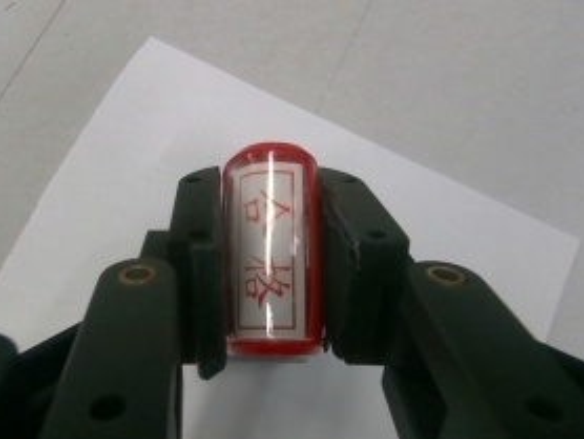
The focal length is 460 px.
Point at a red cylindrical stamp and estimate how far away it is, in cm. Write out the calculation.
Position in the image: (269, 183)
Edge pixels: (268, 143), (276, 355)
Size in the image = √((276 - 268)² + (355 - 143)²) = 212 px
True size ≈ 4.8 cm
Distance = focal length · true size / size in the image = 460 · 4.8 / 212 = 10.4 cm
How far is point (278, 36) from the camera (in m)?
0.148
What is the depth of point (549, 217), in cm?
13.8
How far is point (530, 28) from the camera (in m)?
0.152
